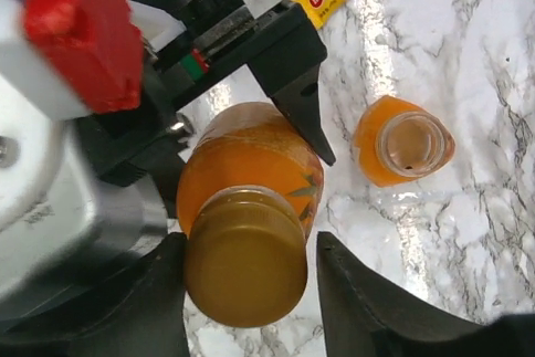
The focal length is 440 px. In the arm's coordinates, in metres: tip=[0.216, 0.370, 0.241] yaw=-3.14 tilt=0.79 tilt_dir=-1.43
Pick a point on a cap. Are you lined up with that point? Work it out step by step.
Cap: at (245, 256)
Where the gripper would land, going straight down: (252, 240)
Offset right in the picture: about 0.001 m
Offset up in the picture: about -0.001 m
Picture right, in the arm's axes = (cos(yaw), sin(yaw)) = (cos(-3.14), sin(-3.14)) = (-1.000, -0.002)
Picture up, in the arm's axes = (-sin(yaw), cos(yaw)) = (0.002, -1.000)
Move = offset right * picture right + offset up * picture up = 0.001 * (-1.000, -0.002) + (-0.001) * (0.002, -1.000) = (-0.001, 0.001) m
New position = tip + move = (0.216, 0.370) + (-0.001, 0.001) = (0.215, 0.371) m
Distance to move = sqrt((-0.001)^2 + 0.001^2) = 0.001 m
Lined up (within 0.02 m)? 0.001 < 0.02, so yes
